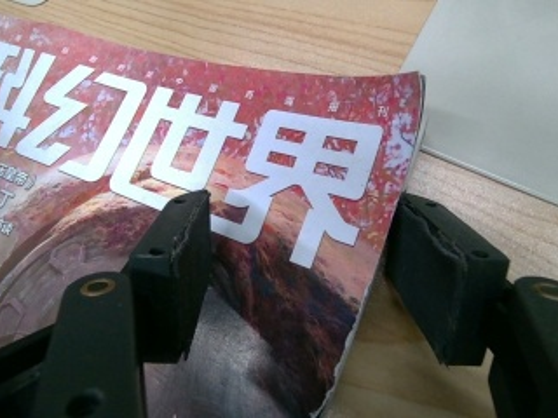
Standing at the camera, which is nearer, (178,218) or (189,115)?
(178,218)

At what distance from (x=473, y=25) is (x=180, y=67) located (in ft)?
0.323

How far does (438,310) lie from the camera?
7.4 centimetres

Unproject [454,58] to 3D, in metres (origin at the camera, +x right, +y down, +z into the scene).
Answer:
(0.055, -0.047, 0.119)

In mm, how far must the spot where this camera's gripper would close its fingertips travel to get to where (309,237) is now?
11

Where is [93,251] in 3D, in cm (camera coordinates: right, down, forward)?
(-5.8, 1.3, 11.6)

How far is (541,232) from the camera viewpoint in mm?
104

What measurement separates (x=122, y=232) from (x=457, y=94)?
108 mm

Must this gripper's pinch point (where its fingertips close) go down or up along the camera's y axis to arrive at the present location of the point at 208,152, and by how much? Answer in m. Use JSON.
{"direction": "up", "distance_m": 0.025}

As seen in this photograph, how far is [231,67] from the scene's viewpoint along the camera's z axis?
5.11 inches

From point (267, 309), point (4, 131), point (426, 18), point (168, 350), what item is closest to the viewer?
point (168, 350)

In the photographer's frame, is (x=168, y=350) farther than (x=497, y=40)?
No

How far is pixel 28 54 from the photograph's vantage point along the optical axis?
154 millimetres

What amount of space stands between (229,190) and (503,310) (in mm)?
76

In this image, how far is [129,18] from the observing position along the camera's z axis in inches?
5.87

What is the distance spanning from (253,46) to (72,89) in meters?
0.073

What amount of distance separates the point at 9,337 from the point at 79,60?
0.344 ft

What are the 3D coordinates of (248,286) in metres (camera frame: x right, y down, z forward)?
(-0.009, 0.022, 0.105)

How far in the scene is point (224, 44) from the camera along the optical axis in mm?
138

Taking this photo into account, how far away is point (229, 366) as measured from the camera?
103 mm

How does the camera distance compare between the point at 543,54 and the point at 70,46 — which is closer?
the point at 543,54

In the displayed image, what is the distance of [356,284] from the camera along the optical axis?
0.269 feet

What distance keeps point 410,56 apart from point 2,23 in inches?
6.75

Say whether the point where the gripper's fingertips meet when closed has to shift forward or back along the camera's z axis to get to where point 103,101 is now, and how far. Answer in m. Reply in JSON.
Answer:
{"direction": "forward", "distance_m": 0.027}

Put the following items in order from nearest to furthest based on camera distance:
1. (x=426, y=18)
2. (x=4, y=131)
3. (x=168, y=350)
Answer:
1. (x=168, y=350)
2. (x=426, y=18)
3. (x=4, y=131)

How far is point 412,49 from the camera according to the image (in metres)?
0.123

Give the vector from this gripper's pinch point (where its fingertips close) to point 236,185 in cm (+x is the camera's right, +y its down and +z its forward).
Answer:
(-1.9, -1.4, 0.4)
